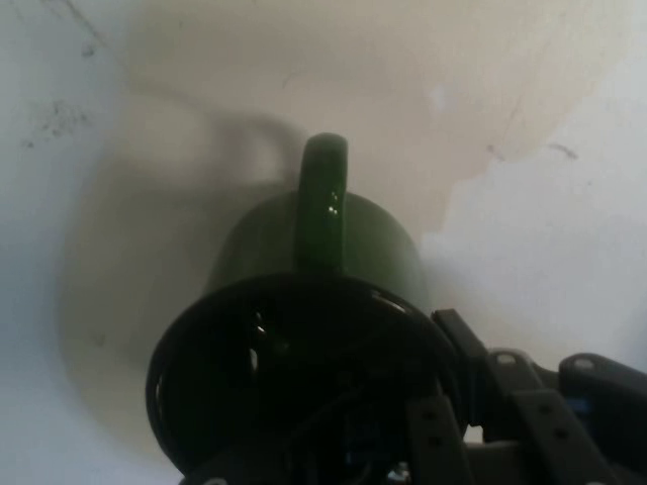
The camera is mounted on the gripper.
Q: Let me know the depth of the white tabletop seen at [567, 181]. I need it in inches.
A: 9
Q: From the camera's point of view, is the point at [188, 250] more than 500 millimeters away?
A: no
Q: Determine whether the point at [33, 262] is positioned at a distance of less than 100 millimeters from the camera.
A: no
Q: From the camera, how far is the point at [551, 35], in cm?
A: 20
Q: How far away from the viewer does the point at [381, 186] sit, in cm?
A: 22
